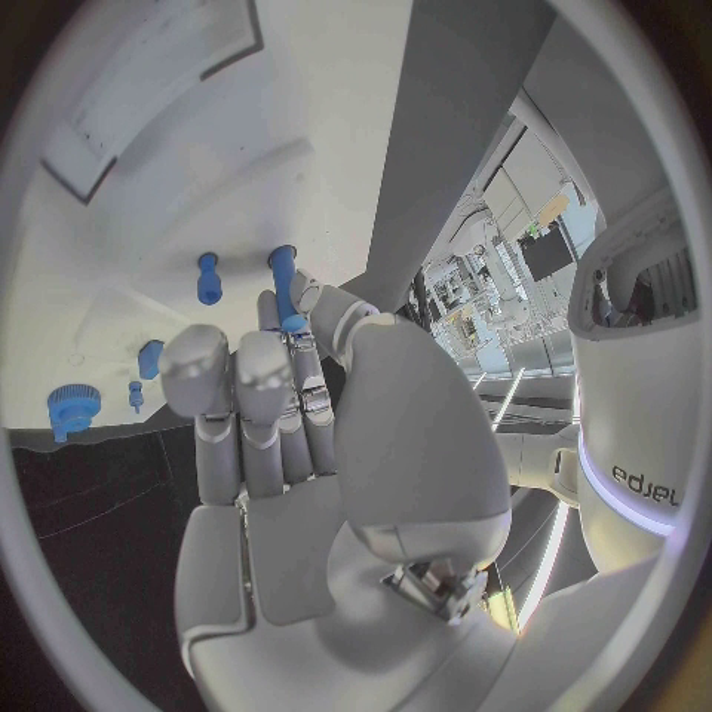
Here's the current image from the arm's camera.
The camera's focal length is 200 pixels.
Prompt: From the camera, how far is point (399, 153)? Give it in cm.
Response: Close to 10.8 cm.

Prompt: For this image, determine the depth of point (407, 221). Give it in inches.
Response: Maybe 7.7 in.

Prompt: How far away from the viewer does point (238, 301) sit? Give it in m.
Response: 0.146 m.

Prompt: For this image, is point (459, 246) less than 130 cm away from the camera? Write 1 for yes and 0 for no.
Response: 0

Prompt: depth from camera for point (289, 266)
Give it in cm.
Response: About 12.2 cm.

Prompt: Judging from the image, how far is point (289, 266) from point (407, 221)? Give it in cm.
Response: approx 14.4 cm

